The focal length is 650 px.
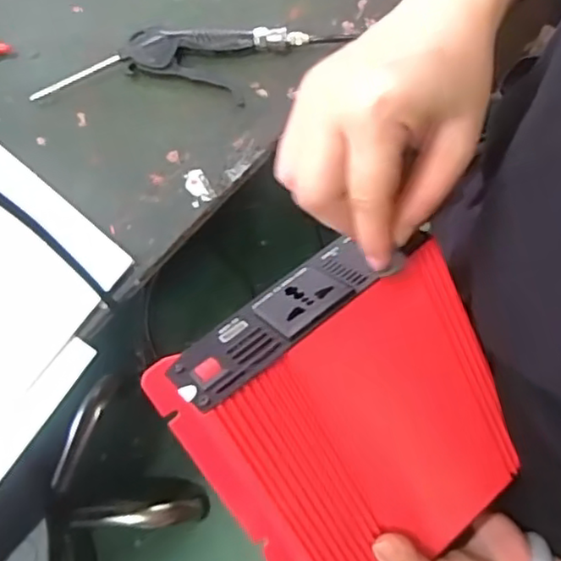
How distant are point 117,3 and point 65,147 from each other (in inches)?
6.47

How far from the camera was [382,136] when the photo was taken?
261 mm

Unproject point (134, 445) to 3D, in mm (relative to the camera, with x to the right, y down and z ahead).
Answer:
(-270, 297, 1303)

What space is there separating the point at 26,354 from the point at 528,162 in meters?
0.509

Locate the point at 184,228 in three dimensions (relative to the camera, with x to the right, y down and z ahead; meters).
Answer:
(-0.089, -0.054, 0.621)

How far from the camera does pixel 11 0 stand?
66.7cm

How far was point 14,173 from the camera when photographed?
639 millimetres

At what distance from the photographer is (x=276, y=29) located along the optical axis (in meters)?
0.624

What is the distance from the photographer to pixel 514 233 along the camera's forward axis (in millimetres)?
258

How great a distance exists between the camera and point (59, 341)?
612 millimetres

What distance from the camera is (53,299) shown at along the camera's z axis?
62.3 centimetres

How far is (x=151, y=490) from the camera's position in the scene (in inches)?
50.43

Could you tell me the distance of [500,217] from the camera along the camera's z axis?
0.875 feet

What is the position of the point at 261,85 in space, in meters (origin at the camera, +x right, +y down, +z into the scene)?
(-0.018, -0.199, 0.632)
